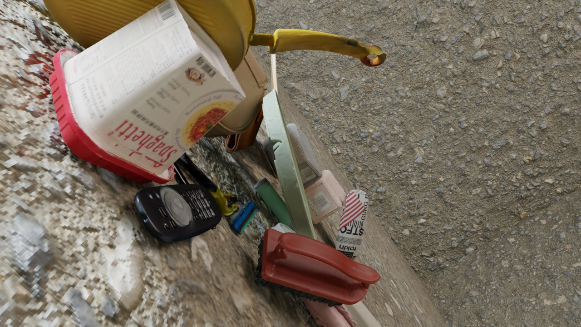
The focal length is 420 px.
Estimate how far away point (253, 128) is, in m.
0.713
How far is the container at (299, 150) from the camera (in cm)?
93.7
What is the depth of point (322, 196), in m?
0.910
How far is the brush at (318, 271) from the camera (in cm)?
48.3
